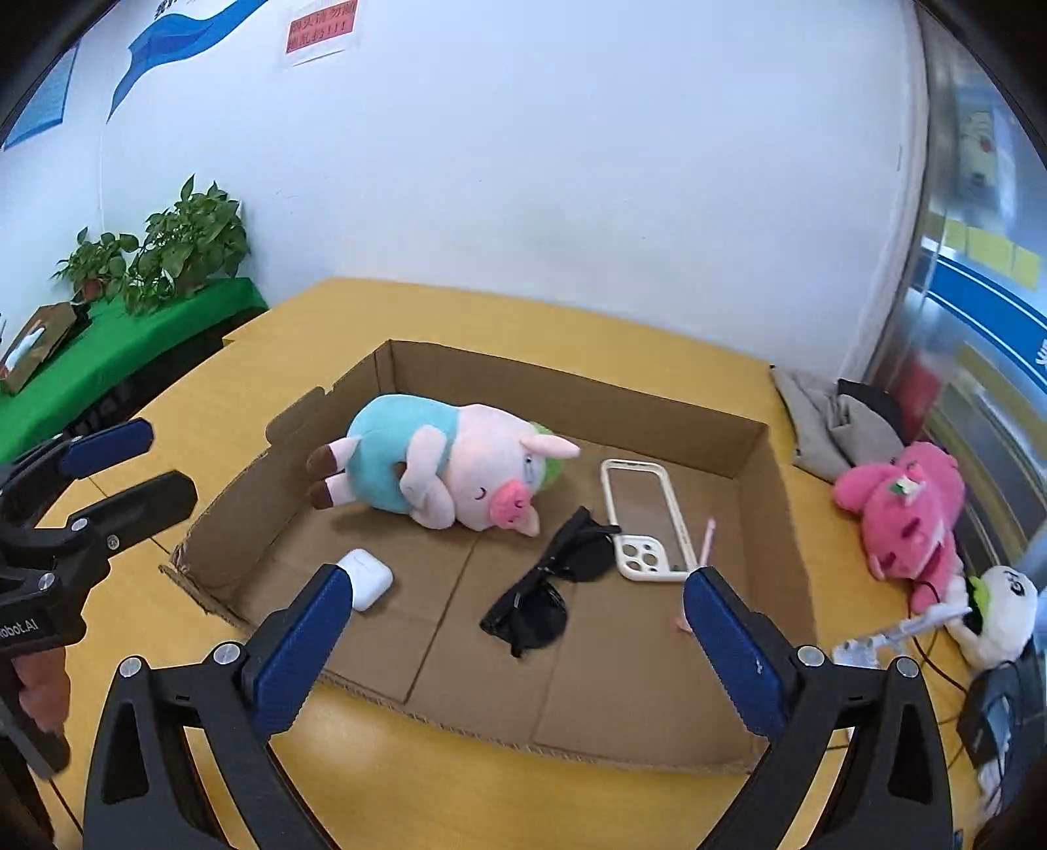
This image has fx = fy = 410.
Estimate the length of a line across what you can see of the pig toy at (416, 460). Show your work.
True size ≈ 19.3 cm
Endpoints: (318, 448), (553, 479)
Size in pixels = √((553 − 318)² + (479 − 448)²) = 237 px
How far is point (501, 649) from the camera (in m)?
0.272
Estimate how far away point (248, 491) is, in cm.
28.0
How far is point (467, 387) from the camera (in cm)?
45.5
